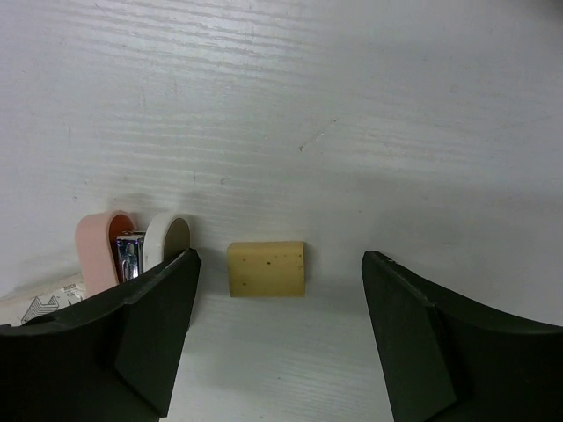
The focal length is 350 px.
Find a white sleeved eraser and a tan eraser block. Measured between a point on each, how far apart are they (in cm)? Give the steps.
White sleeved eraser: at (39, 303), depth ~ 15.4 cm
Tan eraser block: at (266, 269), depth ~ 14.5 cm
Offset across the image ~ 10.4 cm
Depth offset = 15.4 - 14.5 = 0.9 cm
Straight-line distance = sqrt(offset across the image**2 + depth offset**2) = sqrt(10.4**2 + 0.9**2) = 10.4 cm
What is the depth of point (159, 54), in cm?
14.1
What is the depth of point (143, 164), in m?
0.151
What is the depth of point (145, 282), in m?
0.105
